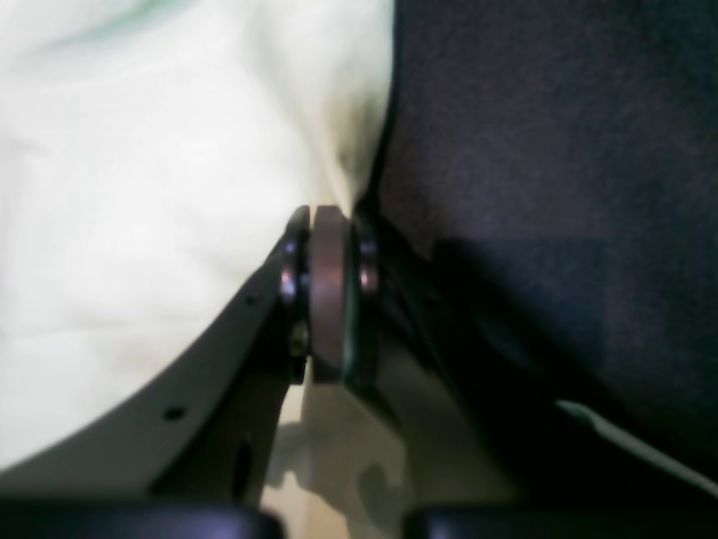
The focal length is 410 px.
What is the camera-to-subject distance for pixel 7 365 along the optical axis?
182 millimetres

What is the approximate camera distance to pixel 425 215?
0.12m

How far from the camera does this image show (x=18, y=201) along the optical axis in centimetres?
16.8

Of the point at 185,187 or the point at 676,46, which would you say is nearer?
the point at 676,46

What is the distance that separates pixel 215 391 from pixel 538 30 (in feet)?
0.39

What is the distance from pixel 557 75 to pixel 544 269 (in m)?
0.05

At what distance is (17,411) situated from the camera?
0.18m

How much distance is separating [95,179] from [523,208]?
0.16 m

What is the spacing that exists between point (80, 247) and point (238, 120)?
9.0 centimetres

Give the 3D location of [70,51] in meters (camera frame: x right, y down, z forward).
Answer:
(-0.115, -0.087, 0.157)

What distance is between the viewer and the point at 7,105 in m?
0.17

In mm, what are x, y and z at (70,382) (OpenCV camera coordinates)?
(-129, 51, 176)

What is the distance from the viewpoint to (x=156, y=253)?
6.19 inches

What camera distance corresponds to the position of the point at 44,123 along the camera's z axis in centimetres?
16.4

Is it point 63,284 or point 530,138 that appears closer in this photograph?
point 530,138

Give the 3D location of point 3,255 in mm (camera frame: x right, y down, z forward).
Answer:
(-158, -6, 174)

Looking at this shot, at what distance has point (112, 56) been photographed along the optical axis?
153 millimetres

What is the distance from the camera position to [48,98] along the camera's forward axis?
162 millimetres

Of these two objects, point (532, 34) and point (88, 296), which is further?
point (88, 296)

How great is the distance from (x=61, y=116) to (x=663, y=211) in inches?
8.37

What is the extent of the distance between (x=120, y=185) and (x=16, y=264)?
65 millimetres
